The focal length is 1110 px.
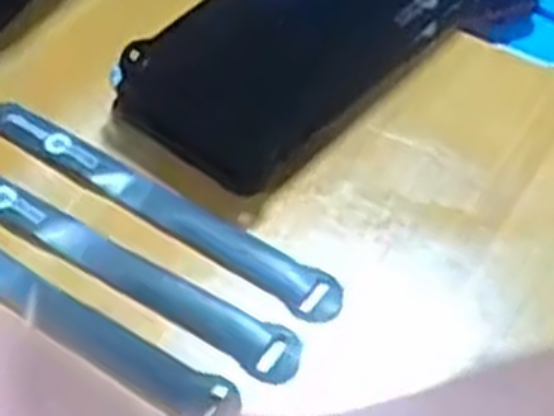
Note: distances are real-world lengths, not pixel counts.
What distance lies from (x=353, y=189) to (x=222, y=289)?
89mm

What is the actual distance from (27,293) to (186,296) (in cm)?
7.0

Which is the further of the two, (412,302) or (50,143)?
(50,143)

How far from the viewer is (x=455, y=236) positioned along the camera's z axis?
521mm

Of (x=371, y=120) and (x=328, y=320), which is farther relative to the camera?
(x=371, y=120)

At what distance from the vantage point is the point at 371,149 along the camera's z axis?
55.7 centimetres

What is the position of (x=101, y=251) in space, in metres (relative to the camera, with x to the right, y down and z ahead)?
(-0.079, 0.020, 0.495)

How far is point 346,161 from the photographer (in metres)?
0.552

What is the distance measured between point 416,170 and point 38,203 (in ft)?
0.598

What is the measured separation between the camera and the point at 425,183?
1.772 ft

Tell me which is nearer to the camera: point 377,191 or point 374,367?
point 374,367

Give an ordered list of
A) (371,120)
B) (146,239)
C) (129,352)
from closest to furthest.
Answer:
(129,352) → (146,239) → (371,120)

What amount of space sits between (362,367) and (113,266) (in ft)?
0.387

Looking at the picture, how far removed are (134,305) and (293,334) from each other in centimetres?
6.9

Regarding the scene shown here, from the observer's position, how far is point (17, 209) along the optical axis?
1.668 feet

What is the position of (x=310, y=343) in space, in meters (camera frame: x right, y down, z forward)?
(0.014, 0.057, 0.470)

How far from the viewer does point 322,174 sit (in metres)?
0.546

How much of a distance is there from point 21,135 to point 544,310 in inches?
10.24

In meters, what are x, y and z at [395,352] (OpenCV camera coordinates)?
(0.049, 0.060, 0.473)

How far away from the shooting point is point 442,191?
21.22 inches

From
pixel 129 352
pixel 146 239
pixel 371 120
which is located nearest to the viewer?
pixel 129 352

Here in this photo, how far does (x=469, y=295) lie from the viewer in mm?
495

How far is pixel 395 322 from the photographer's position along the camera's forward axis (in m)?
0.482
